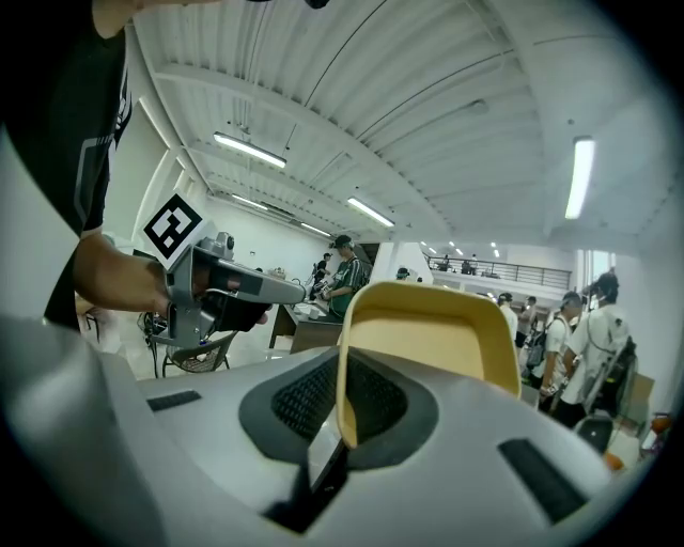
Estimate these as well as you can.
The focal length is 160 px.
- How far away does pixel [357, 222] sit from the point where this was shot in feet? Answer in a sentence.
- Judging by eye, pixel [357, 222] is 15.1 ft from the camera.
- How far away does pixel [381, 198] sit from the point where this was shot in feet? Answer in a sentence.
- Judging by eye, pixel [381, 198] is 9.7 ft from the camera.
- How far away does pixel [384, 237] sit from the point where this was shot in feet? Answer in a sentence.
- Judging by eye, pixel [384, 237] is 15.4 ft from the camera.
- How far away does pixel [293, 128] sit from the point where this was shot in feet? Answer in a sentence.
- Judging by eye, pixel [293, 128] is 5.5 ft from the camera.
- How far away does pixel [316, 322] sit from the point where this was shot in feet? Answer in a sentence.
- Judging by eye, pixel [316, 322] is 4.6 ft from the camera.
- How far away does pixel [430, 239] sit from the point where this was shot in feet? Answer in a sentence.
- Judging by eye, pixel [430, 239] is 11.7 ft from the camera.
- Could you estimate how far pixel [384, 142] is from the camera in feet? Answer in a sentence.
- Pixel [384, 142] sits 5.3 ft from the camera.
